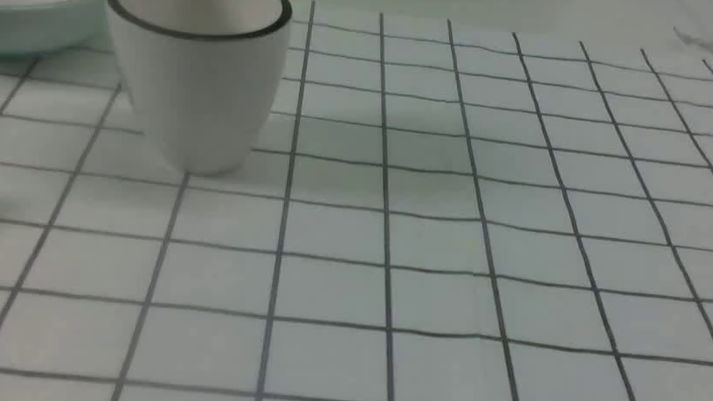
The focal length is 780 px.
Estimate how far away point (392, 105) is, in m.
0.453
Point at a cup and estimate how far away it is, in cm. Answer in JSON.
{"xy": [197, 16], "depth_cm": 36.8}
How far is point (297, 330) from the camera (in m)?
0.303
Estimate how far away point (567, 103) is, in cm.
49.0
